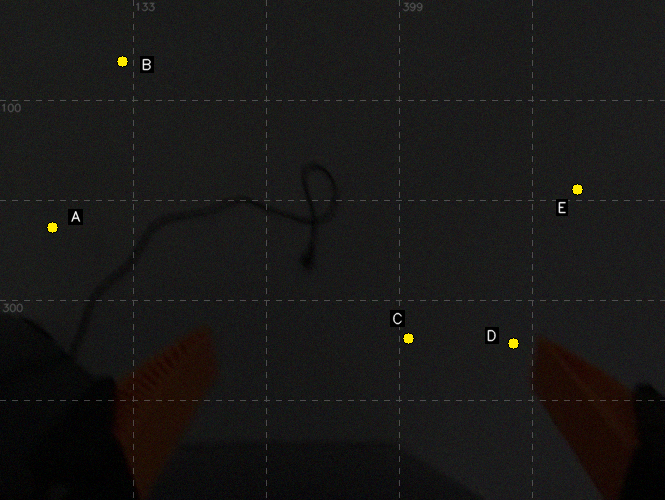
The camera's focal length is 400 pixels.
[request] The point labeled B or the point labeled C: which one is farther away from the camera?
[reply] point labeled B
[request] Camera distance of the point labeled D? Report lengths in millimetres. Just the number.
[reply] 959
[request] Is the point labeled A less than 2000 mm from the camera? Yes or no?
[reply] yes
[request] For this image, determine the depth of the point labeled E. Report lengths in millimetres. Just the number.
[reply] 1111
